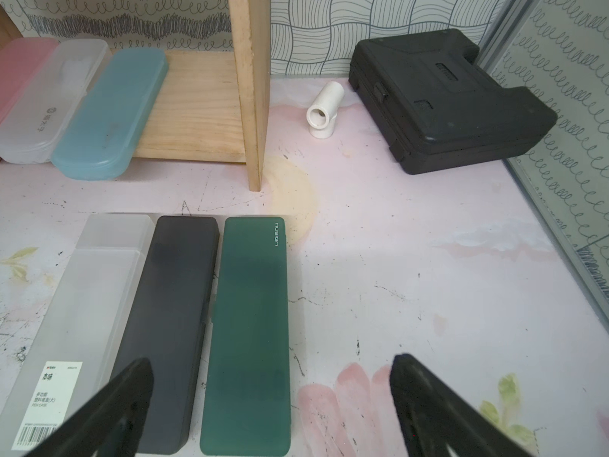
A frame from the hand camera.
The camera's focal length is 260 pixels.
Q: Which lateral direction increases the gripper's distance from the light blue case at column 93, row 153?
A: right
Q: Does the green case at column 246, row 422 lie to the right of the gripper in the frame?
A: no
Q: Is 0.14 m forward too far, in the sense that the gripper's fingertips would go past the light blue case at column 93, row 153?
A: no
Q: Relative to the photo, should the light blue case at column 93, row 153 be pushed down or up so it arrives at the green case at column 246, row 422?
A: down
